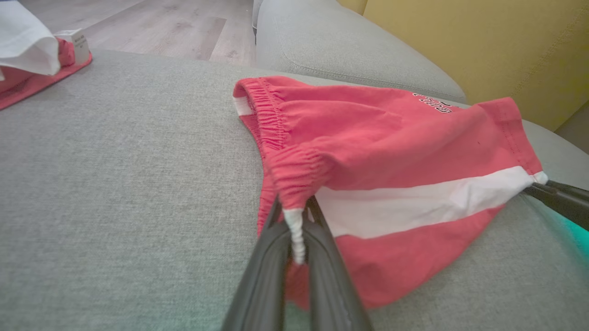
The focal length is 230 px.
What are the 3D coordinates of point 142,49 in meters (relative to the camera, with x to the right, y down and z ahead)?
(-0.806, -0.668, 1.153)

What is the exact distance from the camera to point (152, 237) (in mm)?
117

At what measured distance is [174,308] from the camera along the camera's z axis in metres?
0.099

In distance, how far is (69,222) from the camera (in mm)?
113

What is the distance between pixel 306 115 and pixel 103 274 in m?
0.154

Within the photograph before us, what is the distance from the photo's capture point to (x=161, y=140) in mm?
165

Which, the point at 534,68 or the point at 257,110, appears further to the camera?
the point at 534,68

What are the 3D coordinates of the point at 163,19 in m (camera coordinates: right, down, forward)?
(-0.951, -1.124, 1.569)

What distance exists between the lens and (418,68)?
59.1 cm

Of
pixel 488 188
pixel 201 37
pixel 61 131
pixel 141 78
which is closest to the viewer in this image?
pixel 61 131

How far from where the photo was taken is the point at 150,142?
6.37 inches

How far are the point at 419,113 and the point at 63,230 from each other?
29.6cm

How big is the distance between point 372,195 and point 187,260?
11.5cm

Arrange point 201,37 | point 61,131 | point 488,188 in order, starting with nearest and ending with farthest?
point 61,131, point 488,188, point 201,37

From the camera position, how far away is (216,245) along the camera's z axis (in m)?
0.121

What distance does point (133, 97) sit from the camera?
199mm

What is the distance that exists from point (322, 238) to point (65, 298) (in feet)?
0.383

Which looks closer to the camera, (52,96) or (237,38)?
(52,96)

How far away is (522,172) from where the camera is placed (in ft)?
0.664

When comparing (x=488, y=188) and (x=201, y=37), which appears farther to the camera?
(x=201, y=37)

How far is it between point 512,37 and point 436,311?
0.790 meters

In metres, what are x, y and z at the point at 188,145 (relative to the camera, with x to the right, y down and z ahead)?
(-0.079, -0.023, 0.167)

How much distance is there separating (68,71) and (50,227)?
0.195 metres
